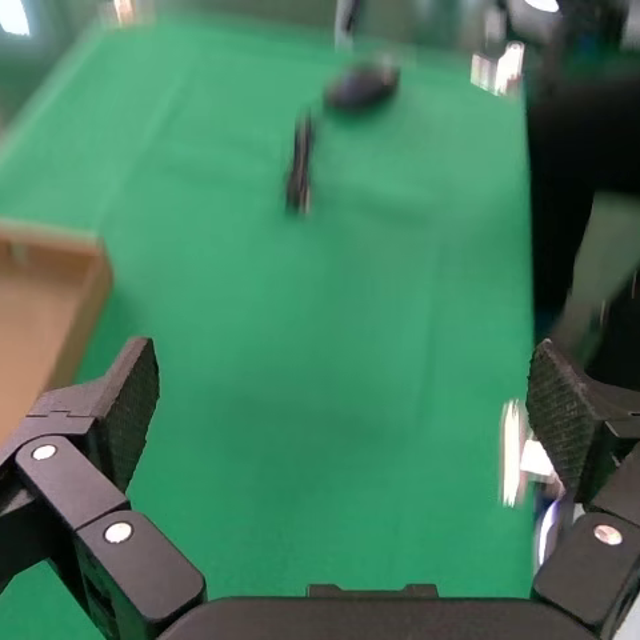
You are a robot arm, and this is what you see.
how far between the green cloth at [336, 320] and the black mouse at [367, 83]
Use cm. Roughly is fine.
Answer: 33 centimeters
How far should the jaws open to grab the black mouse at [367, 83] (cm)? Roughly is fine.
Answer: 6 centimeters
what is distance of the black mouse at [367, 83] to the camera
Use cm. Roughly is fine.
Answer: 70 centimeters
Report the depth value at the green cloth at [336, 320]. Use cm. Roughly is fine.
Answer: 54 centimeters
